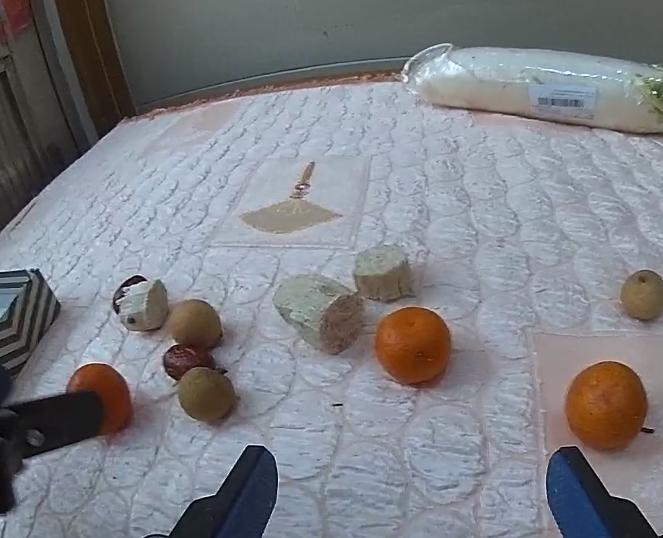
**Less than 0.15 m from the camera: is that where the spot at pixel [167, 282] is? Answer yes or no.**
No

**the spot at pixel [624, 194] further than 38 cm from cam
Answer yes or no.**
No

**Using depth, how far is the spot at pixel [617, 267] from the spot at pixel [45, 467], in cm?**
They're about 32.3 cm apart.

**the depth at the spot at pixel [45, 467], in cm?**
Approximately 18.6 cm.

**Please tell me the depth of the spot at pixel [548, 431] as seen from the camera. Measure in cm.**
The spot at pixel [548, 431] sits about 15.3 cm away.

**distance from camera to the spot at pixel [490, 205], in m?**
It's 0.282 m away.

